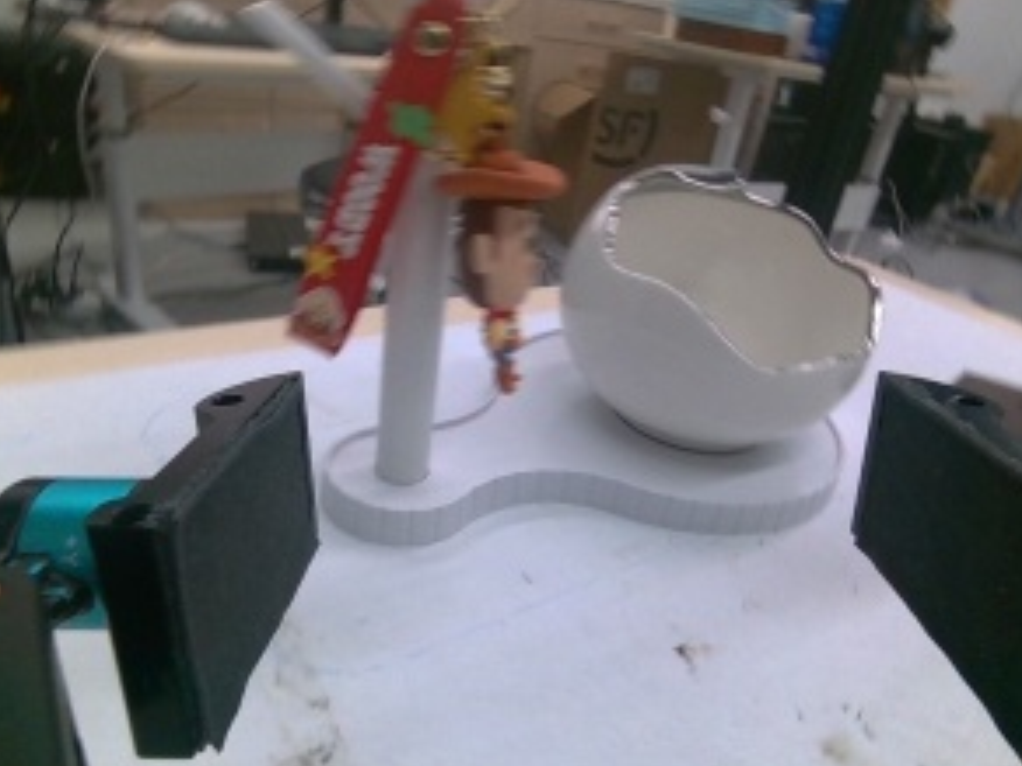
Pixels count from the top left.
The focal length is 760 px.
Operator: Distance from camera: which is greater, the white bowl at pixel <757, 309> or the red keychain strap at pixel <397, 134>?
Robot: The white bowl
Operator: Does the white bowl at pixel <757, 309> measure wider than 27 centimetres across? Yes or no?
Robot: No
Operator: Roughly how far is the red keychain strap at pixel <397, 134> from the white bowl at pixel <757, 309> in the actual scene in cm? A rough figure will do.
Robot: 23 centimetres
